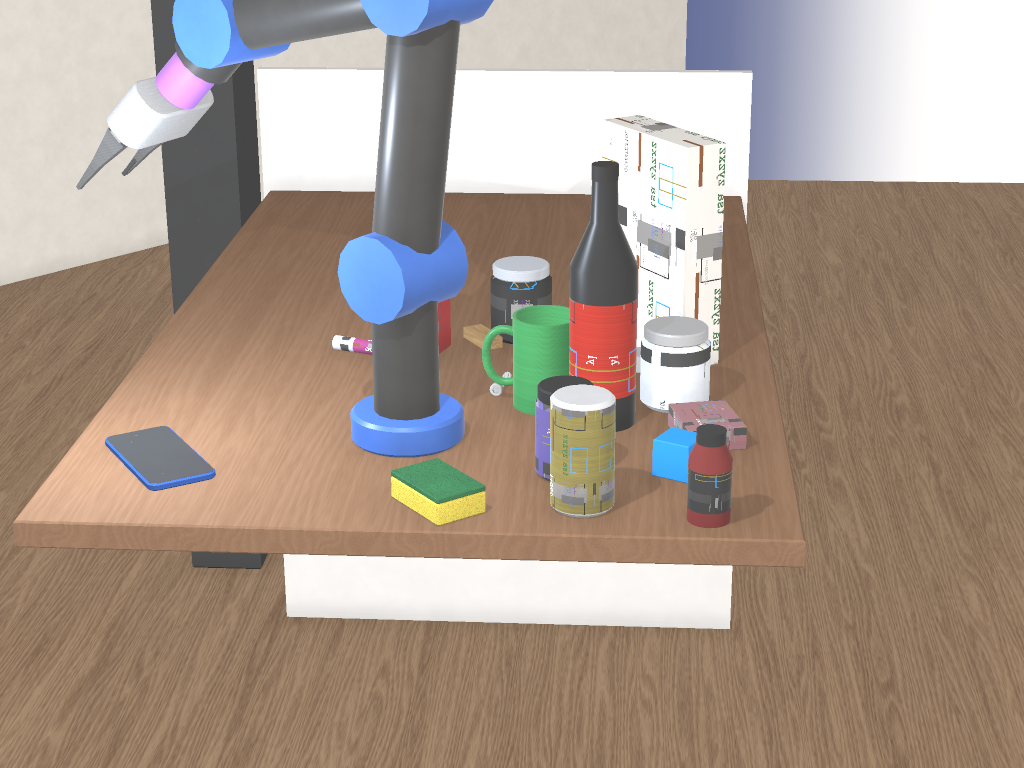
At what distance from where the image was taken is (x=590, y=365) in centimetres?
203.4

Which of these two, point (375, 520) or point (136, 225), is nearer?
point (375, 520)

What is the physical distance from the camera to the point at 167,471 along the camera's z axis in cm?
194.2

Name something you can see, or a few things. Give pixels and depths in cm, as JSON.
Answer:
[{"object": "block", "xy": [673, 454], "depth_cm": 192.2}]

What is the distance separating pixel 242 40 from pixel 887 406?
8.672 ft

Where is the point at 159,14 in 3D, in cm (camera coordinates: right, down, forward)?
(-61.7, -64.7, 319.5)

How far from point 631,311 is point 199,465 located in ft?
1.65

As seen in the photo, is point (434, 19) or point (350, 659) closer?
point (434, 19)

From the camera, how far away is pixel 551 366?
2089mm

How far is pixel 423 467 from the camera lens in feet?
6.21

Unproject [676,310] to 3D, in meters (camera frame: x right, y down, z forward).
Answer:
(0.201, -0.090, 2.231)

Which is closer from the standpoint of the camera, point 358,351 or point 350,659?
point 358,351

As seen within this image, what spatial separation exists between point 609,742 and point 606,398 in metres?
1.28

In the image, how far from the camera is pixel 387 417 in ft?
6.59

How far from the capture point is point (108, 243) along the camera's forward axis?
5.56 meters

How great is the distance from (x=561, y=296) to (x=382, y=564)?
963mm

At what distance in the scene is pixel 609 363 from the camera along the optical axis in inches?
79.95

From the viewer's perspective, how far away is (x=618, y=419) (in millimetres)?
2058
